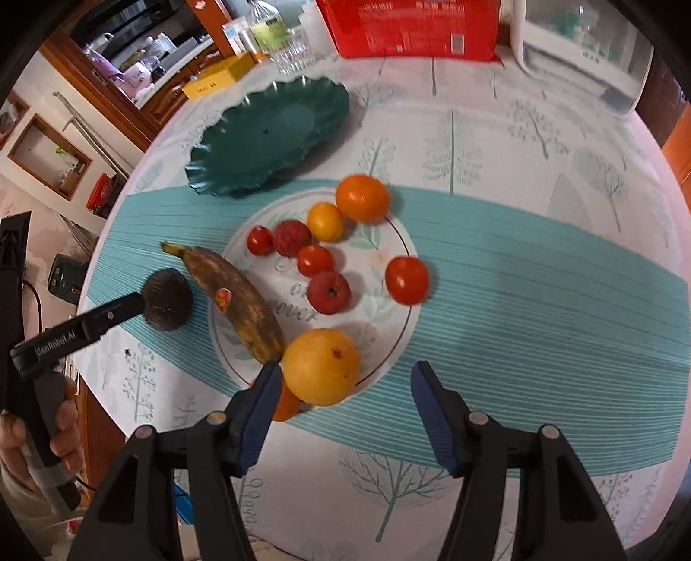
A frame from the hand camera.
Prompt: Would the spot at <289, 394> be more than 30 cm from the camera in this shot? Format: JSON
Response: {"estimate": false}

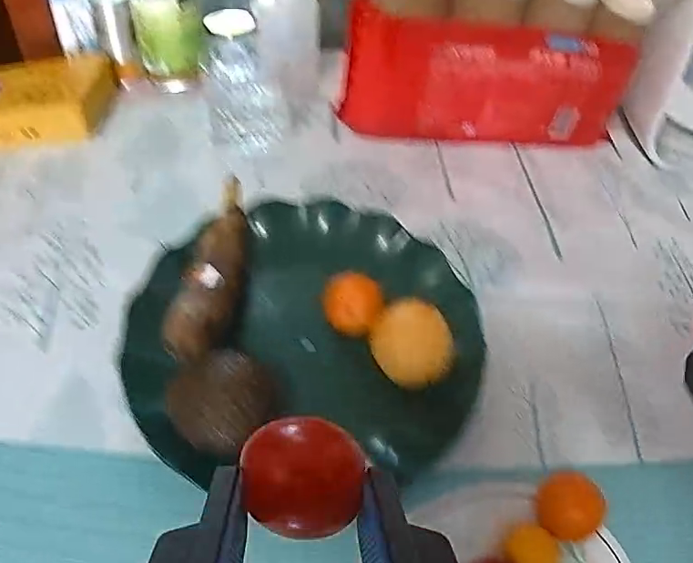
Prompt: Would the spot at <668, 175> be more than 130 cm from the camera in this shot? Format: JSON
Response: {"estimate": false}

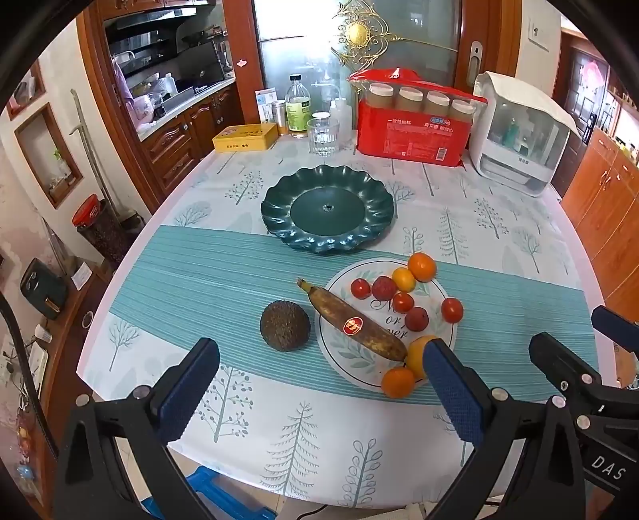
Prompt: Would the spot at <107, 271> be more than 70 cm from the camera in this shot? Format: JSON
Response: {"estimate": true}

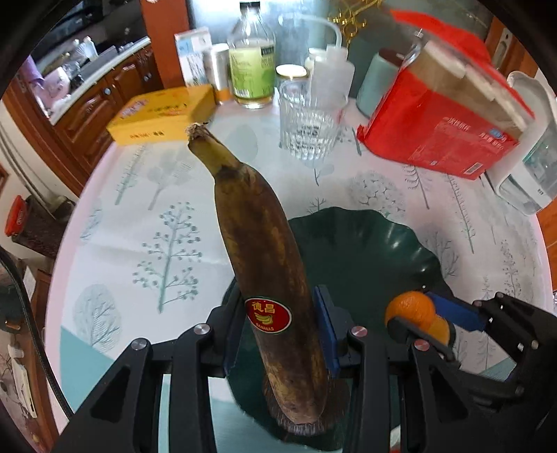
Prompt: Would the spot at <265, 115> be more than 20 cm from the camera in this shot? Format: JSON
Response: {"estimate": true}

